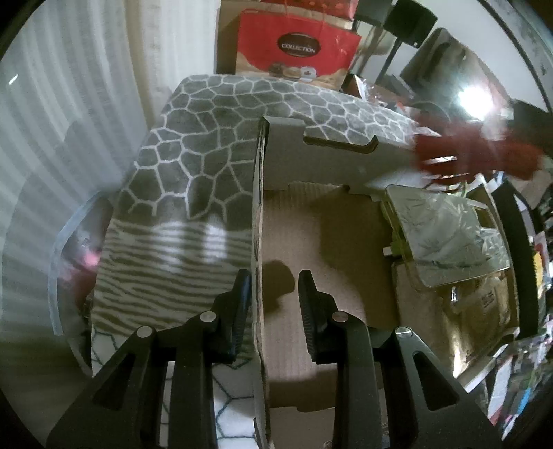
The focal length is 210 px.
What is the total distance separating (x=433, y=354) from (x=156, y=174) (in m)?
0.211

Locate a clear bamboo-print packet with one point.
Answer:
[446,235]

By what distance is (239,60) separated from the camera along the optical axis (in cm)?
45.5

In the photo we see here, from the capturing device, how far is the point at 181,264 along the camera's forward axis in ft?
0.436

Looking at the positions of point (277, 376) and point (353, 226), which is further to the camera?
point (353, 226)

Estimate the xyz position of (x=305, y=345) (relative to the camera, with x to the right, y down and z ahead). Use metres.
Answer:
(0.019, 0.076, 0.117)

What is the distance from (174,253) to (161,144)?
0.357 feet

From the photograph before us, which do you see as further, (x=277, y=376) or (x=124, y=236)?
(x=124, y=236)

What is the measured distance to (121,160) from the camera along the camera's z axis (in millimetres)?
323

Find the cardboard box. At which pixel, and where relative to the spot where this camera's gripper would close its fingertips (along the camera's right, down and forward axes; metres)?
[258,221], offset (-0.007, -0.036, -0.042)

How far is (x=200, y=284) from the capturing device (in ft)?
0.426

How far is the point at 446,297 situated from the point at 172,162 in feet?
0.745

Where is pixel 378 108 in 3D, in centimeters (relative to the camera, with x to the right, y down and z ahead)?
(15.8, -17.7, 26.6)

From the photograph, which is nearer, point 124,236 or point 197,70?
point 124,236

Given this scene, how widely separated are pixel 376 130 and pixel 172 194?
24.8cm

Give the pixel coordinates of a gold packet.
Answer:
(460,311)

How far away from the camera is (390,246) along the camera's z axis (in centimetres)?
15.0

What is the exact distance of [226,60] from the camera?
0.478 meters

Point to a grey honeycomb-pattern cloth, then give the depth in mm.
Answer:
(221, 131), 189 mm

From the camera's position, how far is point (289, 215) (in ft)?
0.512

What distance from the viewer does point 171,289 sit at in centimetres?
12.5
